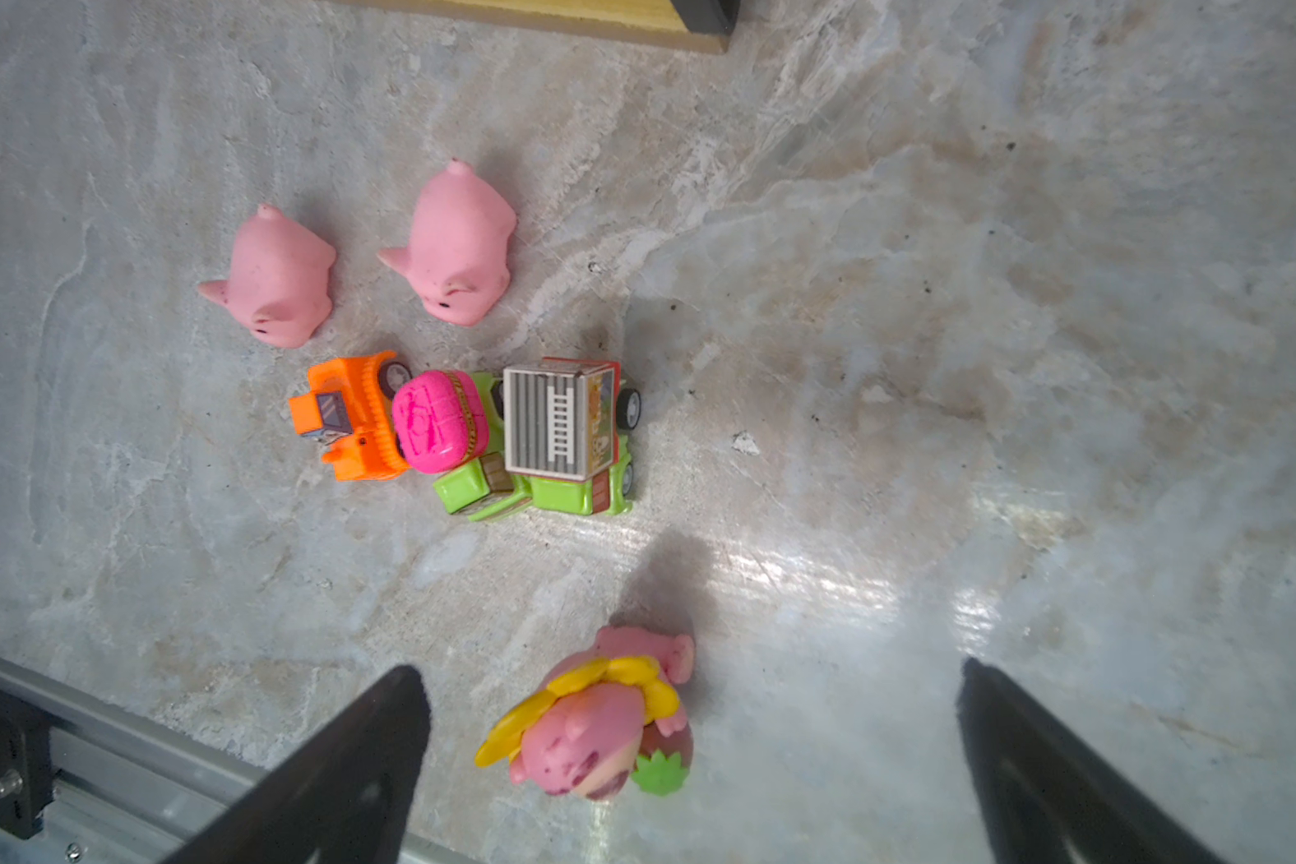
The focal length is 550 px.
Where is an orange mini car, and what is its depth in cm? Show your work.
Pixel: (344, 410)
Opposite edges: (349, 358), (352, 479)
Apparent size = √((352 - 349)² + (479 - 358)²) = 121 px
Real size ≈ 4.0 cm
Depth = focal length × real size / apparent size = 550 × 4.0 / 121 = 18.2 cm
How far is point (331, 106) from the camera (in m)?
0.210
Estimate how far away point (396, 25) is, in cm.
19.9
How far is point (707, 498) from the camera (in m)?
0.185
